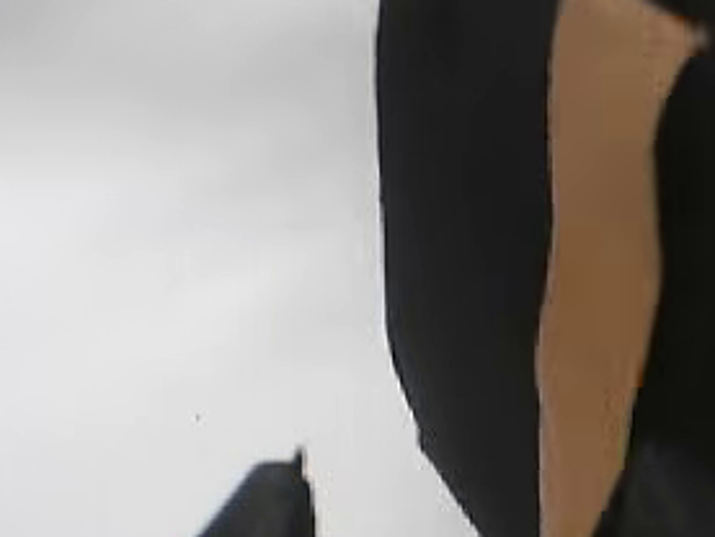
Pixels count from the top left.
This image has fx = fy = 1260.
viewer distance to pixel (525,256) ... 26 centimeters
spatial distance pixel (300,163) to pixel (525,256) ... 19 centimeters
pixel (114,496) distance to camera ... 38 centimeters
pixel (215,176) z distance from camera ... 44 centimeters
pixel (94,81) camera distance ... 48 centimeters
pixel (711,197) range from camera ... 21 centimeters
